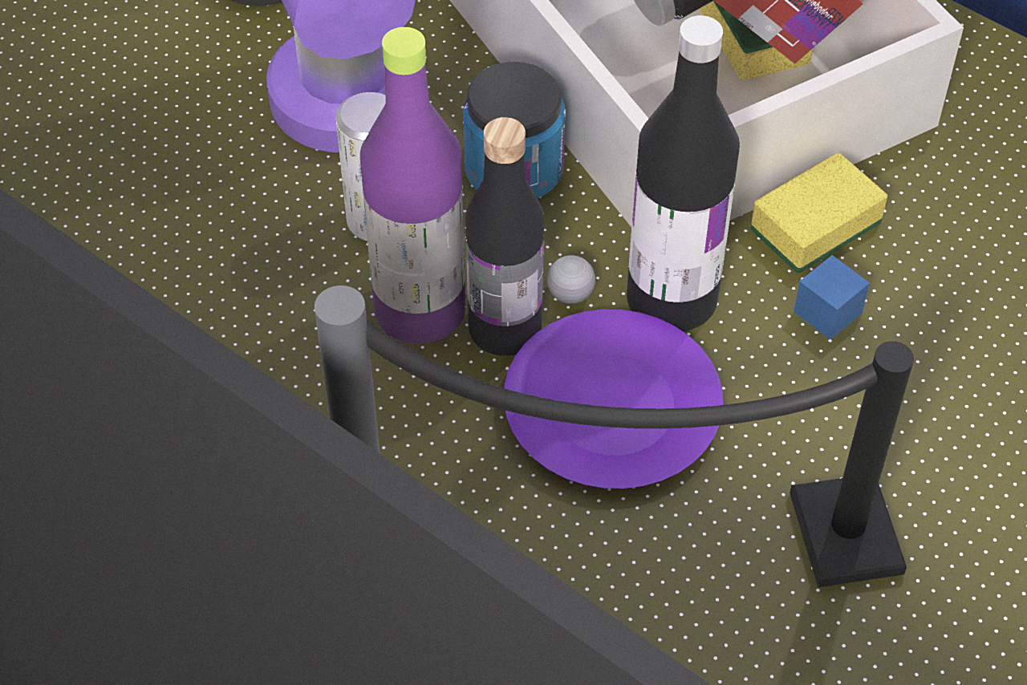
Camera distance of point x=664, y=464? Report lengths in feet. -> 4.8
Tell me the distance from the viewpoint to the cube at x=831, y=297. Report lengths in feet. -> 5.0
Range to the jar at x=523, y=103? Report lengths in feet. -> 5.2
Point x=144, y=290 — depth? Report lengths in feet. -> 3.4
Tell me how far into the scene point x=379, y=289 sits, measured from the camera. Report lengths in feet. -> 4.9
